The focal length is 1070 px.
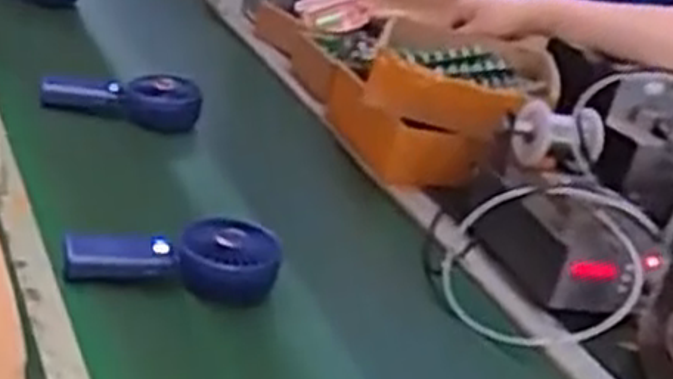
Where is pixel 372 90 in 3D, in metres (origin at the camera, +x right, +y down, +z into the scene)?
(0.039, -0.109, 1.196)

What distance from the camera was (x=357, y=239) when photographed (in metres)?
1.117

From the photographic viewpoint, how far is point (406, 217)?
43.94 inches

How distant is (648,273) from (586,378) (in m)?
0.151

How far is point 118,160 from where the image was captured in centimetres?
116.1

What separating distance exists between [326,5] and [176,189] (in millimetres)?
442

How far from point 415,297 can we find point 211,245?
8.68 inches

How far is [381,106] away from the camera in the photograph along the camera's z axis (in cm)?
118.1

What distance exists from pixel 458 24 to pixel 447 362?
1.826 feet

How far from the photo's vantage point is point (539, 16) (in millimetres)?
1312

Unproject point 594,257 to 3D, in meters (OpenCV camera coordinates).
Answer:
(0.224, 0.060, 0.978)

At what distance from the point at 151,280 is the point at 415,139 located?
1.328 feet

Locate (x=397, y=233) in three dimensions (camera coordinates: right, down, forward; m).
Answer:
(0.061, 0.045, 1.109)

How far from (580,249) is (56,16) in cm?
75.5

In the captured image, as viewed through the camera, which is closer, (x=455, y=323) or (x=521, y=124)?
(x=455, y=323)

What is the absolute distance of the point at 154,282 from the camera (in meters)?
0.873

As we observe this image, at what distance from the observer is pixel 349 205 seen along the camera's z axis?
1.171 m

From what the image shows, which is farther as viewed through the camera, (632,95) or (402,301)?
(632,95)

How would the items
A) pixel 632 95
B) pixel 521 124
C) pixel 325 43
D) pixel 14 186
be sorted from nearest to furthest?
pixel 14 186, pixel 521 124, pixel 632 95, pixel 325 43

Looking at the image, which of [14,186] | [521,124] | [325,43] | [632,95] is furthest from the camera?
[325,43]

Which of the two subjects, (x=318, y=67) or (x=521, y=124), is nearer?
(x=521, y=124)

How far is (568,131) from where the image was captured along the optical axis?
1090 mm

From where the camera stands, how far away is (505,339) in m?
0.925
